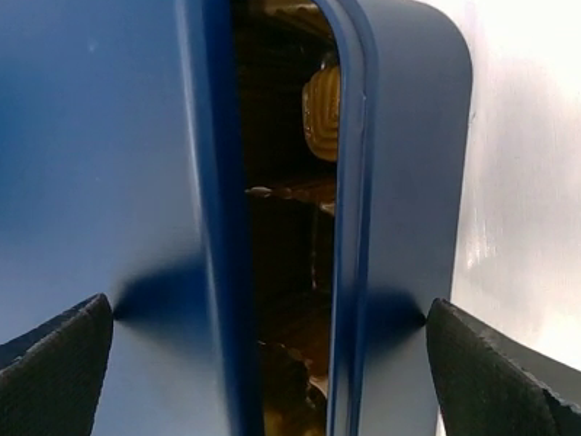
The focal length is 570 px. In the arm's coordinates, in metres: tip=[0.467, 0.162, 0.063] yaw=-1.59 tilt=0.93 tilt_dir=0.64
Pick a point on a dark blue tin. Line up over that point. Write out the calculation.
Dark blue tin: pixel (400, 260)
Where the gripper would land: (267, 313)
Gap right in the picture: about 0.034 m
Gap up in the picture: about 0.018 m
Picture right, in the arm's axes = (cos(yaw), sin(yaw)) = (cos(-1.59), sin(-1.59)) = (-0.019, -1.000)
Picture up, in the arm's axes = (-sin(yaw), cos(yaw)) = (1.000, -0.019)
Move = gap right * picture right + gap up * picture up = 0.034 * (-0.019, -1.000) + 0.018 * (1.000, -0.019) = (0.017, -0.034) m
New position = tip + move = (0.467, 0.162) + (0.017, -0.034) = (0.484, 0.128) m
Length of the move = sqrt(0.017^2 + (-0.034)^2) = 0.038 m
Lined up before moving (within 0.02 m)? 0.038 >= 0.02, so no
